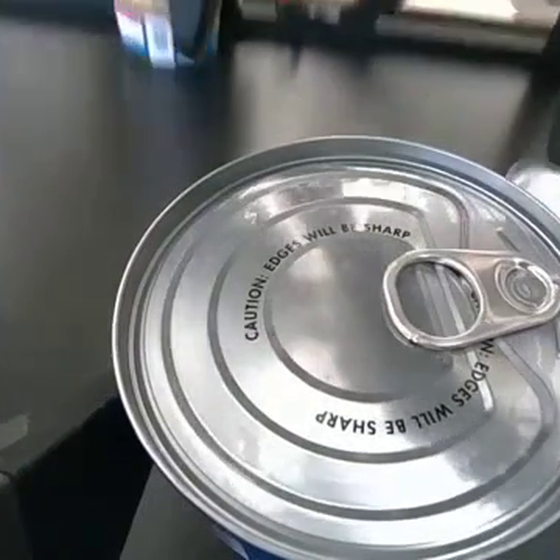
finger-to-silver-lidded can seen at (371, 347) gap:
3 cm
